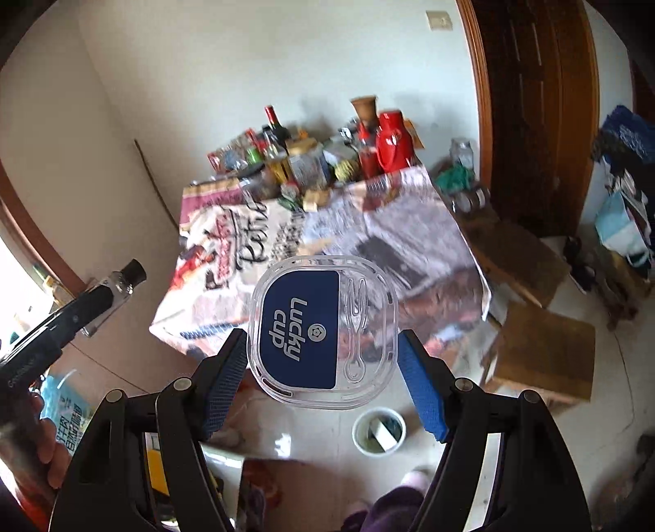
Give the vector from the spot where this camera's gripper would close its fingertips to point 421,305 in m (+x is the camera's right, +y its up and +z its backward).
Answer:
(0.159, -0.017, -0.245)

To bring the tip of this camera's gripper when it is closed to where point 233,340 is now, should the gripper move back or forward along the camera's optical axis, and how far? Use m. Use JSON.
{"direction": "back", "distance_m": 0.030}

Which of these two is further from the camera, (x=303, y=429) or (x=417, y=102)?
(x=303, y=429)

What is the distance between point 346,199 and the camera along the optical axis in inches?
25.57

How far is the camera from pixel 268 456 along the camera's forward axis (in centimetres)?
85.5

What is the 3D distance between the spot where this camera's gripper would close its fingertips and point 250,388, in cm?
116.2

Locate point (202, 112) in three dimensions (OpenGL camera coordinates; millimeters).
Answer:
(-476, 641, -794)

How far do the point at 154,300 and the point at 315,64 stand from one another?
3.882 ft

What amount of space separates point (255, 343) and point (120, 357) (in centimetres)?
101.0

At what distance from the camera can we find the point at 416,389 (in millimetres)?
86

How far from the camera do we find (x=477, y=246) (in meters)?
0.73

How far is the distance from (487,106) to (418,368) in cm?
109.5

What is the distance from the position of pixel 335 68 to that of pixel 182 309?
907 mm

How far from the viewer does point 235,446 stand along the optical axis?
89.6 centimetres

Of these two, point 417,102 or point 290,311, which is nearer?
point 290,311

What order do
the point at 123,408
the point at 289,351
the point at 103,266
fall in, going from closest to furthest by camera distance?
the point at 123,408, the point at 289,351, the point at 103,266

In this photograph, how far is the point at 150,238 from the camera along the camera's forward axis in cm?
99.5

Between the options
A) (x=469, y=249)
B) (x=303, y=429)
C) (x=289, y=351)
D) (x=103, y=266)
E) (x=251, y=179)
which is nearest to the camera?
(x=289, y=351)

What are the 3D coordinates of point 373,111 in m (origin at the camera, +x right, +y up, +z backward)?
(0.154, 0.457, -0.610)

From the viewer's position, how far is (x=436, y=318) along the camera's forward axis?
1.258 ft

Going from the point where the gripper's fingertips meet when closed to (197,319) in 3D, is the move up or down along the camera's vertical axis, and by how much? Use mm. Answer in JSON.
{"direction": "down", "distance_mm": 73}

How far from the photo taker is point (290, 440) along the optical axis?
2.923 ft

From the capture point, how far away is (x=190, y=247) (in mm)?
701

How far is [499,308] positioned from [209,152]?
149.4 centimetres

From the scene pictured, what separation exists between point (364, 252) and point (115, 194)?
3.482 ft

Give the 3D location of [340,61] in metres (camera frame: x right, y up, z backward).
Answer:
(0.072, 0.735, -0.656)

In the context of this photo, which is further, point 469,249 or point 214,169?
point 214,169
